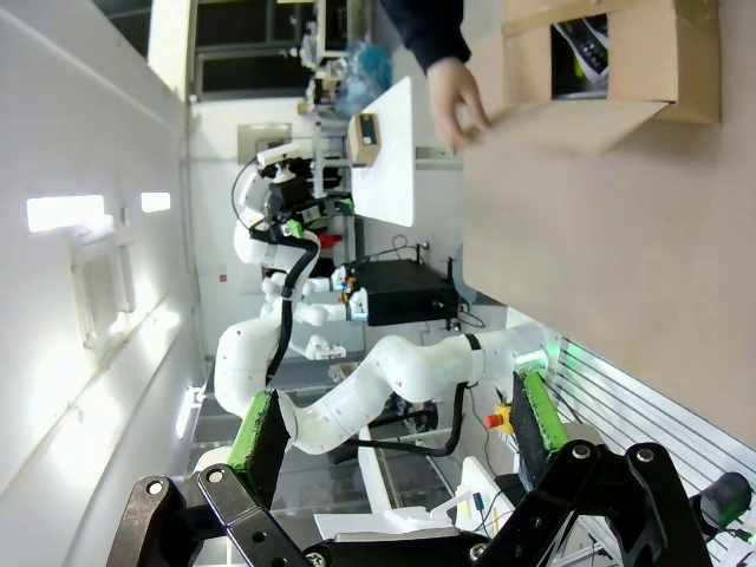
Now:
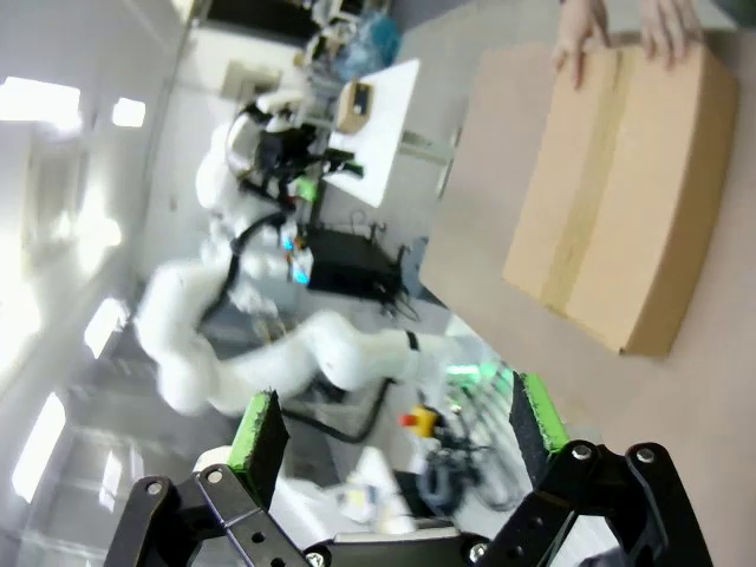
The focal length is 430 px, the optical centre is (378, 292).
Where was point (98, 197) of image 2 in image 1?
[147, 284]
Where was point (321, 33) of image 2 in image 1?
[315, 76]
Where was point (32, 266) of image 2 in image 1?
[98, 363]
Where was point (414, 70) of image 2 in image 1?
[407, 88]
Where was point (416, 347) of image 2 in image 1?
[478, 347]
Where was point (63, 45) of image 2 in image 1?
[73, 151]
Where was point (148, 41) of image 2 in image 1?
[153, 128]
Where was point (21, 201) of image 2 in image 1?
[73, 304]
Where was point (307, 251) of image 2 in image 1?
[359, 286]
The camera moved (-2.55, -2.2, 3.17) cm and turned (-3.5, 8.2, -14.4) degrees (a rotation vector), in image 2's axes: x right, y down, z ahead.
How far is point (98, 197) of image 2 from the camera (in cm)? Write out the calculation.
Same point in image 1: (147, 284)
Lens distortion: too large to triangulate
Depth by eye ≈ 305.9 cm
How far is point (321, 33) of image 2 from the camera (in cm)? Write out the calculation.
Same point in image 1: (315, 76)
Lens distortion: too large to triangulate
Depth by eye ≈ 401.9 cm
